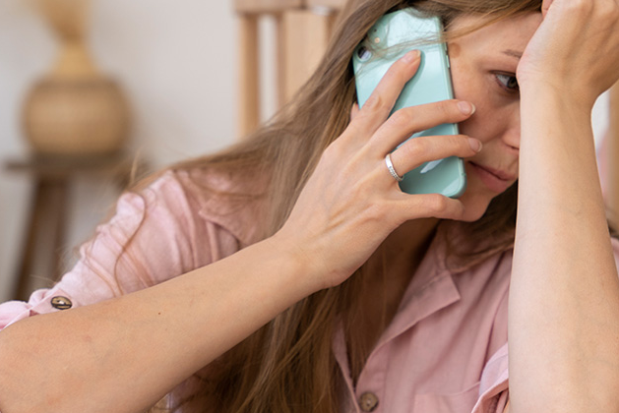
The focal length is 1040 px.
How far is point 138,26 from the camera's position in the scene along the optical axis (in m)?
2.99

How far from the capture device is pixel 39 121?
8.97ft

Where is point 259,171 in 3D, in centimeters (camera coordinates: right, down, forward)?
(-5, -3, 106)

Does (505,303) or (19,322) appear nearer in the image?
(19,322)

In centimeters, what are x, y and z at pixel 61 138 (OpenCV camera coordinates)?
(-63, -17, 273)

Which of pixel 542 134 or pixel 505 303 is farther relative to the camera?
pixel 505 303

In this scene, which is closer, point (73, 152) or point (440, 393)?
point (440, 393)

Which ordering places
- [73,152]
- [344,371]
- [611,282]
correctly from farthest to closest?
1. [73,152]
2. [344,371]
3. [611,282]

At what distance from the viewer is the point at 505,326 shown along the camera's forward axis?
101cm

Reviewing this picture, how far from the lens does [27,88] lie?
302 cm

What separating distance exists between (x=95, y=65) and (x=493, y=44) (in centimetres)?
224

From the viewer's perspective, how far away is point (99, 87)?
277cm

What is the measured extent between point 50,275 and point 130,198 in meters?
1.84

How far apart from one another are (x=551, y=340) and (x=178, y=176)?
1.35 ft

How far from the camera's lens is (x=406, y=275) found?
110cm

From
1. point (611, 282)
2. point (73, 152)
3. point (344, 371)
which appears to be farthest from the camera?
point (73, 152)

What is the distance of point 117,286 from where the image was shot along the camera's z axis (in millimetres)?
934

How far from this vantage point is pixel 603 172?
1.81m

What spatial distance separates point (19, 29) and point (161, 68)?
41 cm

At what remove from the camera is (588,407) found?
79cm

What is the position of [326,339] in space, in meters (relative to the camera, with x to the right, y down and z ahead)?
(0.02, 0.13, 0.99)

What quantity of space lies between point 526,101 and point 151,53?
2.23 m

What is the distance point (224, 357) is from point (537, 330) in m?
0.33
